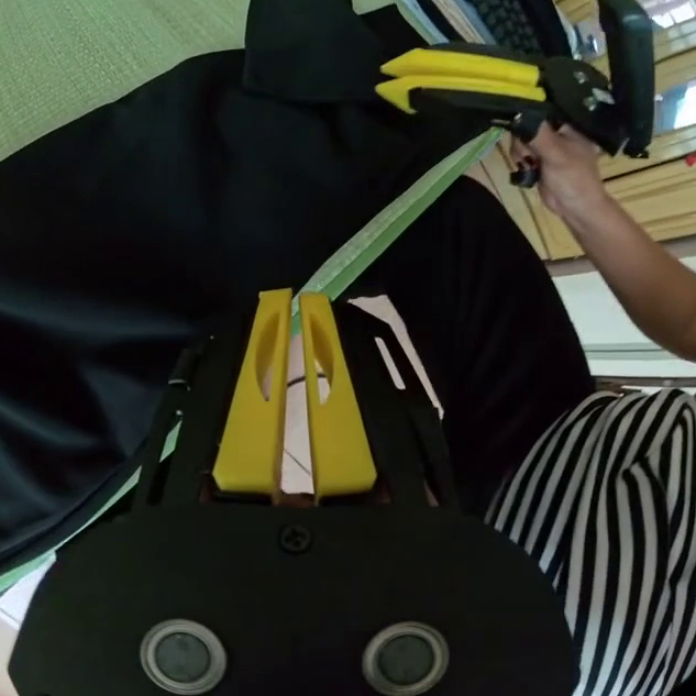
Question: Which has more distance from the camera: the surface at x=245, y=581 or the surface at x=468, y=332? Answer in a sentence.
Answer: The surface at x=468, y=332 is the more distant one.

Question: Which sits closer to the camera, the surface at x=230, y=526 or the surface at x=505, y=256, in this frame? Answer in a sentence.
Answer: The nearer one is the surface at x=230, y=526.

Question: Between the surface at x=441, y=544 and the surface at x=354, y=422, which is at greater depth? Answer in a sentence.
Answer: I think the surface at x=354, y=422.

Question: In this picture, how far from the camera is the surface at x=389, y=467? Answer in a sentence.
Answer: It's 0.071 m away.

